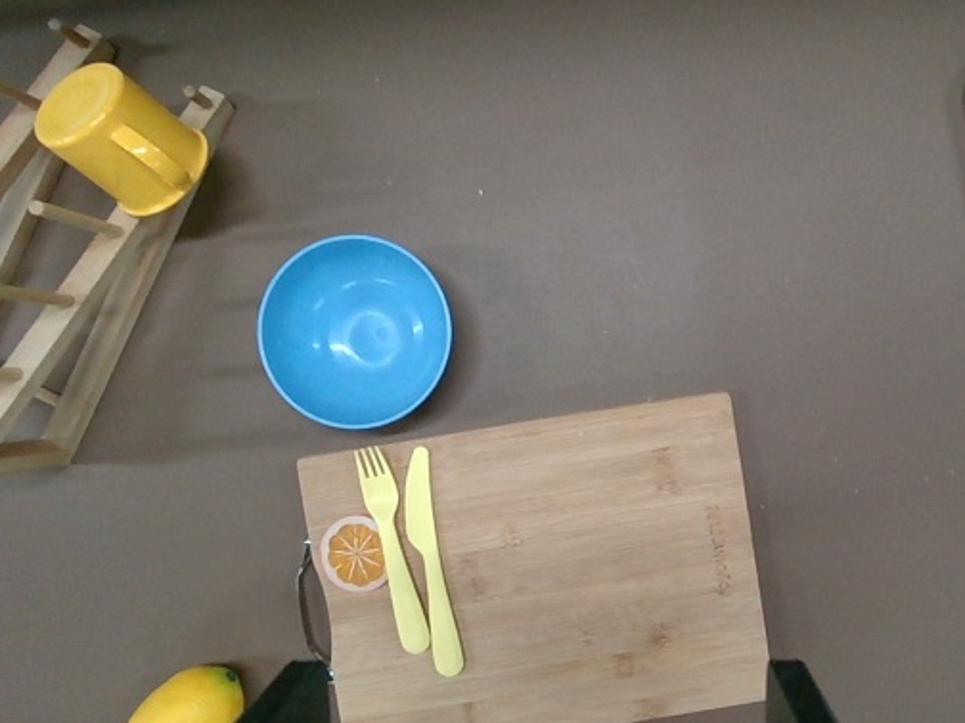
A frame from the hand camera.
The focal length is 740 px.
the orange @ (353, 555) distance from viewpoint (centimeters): 55
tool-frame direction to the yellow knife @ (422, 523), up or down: down
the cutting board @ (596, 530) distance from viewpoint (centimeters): 56
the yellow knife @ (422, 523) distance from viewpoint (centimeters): 55
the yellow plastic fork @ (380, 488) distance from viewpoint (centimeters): 55
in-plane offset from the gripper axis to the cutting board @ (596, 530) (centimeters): 1 to the right and 7 down
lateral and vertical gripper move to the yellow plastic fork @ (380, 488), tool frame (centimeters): 15 to the left and 4 down
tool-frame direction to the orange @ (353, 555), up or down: down
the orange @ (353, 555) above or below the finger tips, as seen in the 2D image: above
